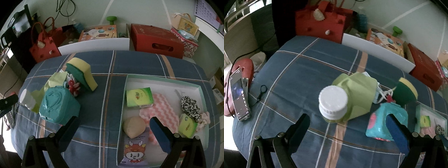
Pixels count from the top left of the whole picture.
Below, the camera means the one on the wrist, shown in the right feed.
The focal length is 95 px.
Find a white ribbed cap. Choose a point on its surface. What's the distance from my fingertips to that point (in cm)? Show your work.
Where the fingertips would meet: pixel (347, 112), depth ~ 13.1 cm
White ribbed cap: pixel (333, 102), depth ~ 15.6 cm
Forward = object depth - fingertip depth = 15.6 - 13.1 = 2.5 cm
Right of the fingertips ~ -2.3 cm
Down from the fingertips ~ -1.1 cm
Distance = sqrt(forward**2 + right**2 + down**2) = sqrt(2.5**2 + (-2.3)**2 + (-1.1)**2) = 3.6 cm
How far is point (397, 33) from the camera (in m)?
0.52
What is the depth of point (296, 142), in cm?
6.8
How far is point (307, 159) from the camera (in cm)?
16.6
